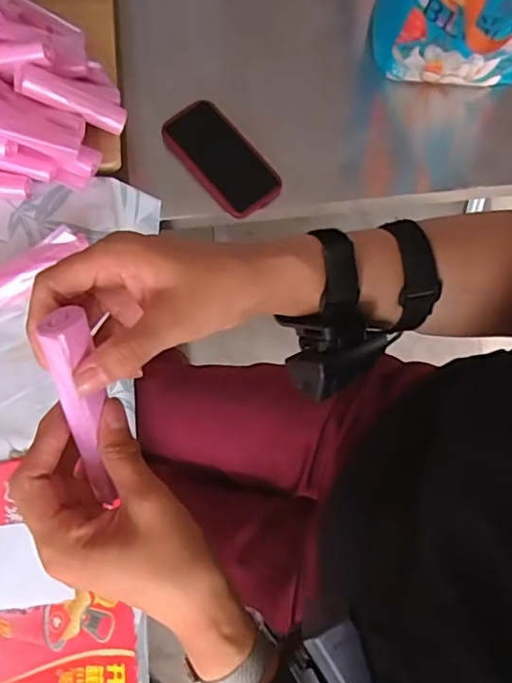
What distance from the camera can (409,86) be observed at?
84.7 centimetres

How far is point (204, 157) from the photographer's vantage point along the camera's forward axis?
75.0 cm

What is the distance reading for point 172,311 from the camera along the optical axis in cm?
30.2

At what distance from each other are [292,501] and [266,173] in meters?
0.428

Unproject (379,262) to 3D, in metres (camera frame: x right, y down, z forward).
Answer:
(0.079, -0.049, 0.372)

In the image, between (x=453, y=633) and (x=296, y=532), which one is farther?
(x=296, y=532)

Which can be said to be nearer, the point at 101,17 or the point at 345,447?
the point at 345,447

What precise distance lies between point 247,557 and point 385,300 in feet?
0.981

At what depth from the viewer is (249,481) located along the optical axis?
61.9 centimetres

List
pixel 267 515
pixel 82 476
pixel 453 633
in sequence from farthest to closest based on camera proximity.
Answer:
pixel 267 515, pixel 82 476, pixel 453 633

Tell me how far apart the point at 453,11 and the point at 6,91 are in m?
0.537

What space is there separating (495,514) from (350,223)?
0.571 m

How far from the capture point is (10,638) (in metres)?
0.520

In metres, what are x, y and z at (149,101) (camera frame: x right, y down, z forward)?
(-0.158, -0.348, 0.835)

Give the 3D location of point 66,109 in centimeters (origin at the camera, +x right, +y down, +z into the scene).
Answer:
(-22.5, -27.2, 66.7)

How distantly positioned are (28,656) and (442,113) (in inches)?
34.58

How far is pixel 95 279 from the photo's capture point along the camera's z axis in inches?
12.01

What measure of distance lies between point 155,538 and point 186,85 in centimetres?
72.8

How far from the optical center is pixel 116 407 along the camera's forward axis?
0.315 meters

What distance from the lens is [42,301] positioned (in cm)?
29.5

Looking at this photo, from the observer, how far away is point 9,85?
67.2cm

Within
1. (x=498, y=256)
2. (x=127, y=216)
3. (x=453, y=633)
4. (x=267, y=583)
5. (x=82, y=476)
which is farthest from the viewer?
(x=127, y=216)
